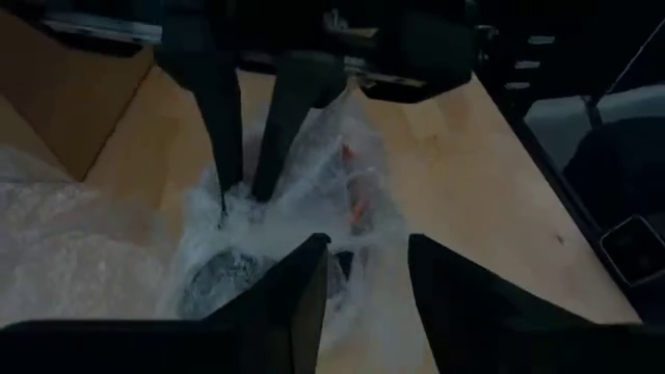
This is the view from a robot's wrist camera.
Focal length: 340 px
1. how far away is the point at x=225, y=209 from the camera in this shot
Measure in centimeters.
16.8 cm
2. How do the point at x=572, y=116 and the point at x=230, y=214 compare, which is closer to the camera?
The point at x=230, y=214
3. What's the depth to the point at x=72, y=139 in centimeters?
30.4 cm
